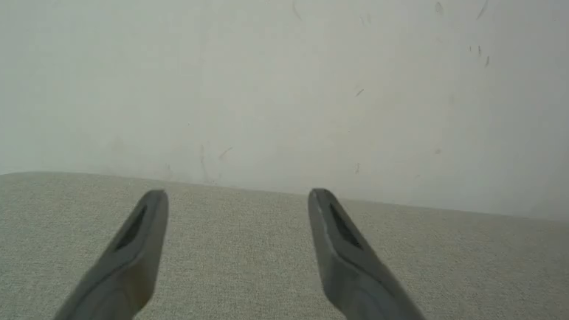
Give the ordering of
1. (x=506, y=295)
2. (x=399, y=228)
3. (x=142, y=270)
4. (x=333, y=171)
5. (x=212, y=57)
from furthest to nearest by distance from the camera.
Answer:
(x=333, y=171) > (x=212, y=57) > (x=399, y=228) > (x=506, y=295) > (x=142, y=270)

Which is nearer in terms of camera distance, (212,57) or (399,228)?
(399,228)

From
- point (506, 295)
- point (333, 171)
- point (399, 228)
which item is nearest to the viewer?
point (506, 295)

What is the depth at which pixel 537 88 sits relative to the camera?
577mm

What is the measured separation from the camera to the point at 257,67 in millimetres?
544

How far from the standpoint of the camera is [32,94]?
0.548 m

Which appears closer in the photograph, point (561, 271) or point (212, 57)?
point (561, 271)

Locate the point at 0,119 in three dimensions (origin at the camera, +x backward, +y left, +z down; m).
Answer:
(-0.566, 0.480, -0.067)

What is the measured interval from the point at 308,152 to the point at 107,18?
1.220 feet

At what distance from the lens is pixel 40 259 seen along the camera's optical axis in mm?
298

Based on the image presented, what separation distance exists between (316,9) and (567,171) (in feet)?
1.670

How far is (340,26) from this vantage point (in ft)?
1.711

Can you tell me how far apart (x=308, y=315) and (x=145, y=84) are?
16.90 inches

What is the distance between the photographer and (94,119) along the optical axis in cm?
57.2

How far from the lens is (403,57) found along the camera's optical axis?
0.546m

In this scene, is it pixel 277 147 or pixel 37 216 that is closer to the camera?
pixel 37 216

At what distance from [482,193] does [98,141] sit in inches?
26.21

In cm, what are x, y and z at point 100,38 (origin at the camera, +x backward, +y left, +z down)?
(-51.4, 27.4, -18.1)

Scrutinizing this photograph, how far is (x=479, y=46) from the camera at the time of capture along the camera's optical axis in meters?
0.543

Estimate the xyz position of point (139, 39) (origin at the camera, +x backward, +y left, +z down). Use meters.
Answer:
(-0.516, 0.214, -0.179)

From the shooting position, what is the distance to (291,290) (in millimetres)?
297

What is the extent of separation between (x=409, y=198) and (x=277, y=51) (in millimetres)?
348

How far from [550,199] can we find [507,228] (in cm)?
32.2
